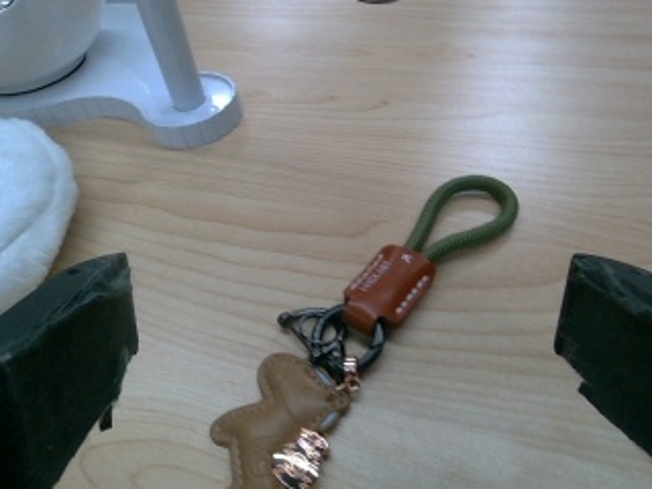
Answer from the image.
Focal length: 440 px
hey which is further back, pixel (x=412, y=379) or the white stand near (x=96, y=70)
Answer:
the white stand near (x=96, y=70)
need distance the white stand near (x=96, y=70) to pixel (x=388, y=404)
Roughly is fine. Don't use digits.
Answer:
twenty-nine centimetres
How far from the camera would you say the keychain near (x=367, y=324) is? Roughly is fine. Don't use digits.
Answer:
sixteen centimetres
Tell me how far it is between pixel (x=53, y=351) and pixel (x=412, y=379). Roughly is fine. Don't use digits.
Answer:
twelve centimetres
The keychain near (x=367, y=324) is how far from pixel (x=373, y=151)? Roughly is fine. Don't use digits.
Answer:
eleven centimetres
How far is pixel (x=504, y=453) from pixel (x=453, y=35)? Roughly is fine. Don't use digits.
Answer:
twenty-eight centimetres
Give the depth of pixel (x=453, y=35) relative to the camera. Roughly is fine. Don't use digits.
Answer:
thirty-one centimetres
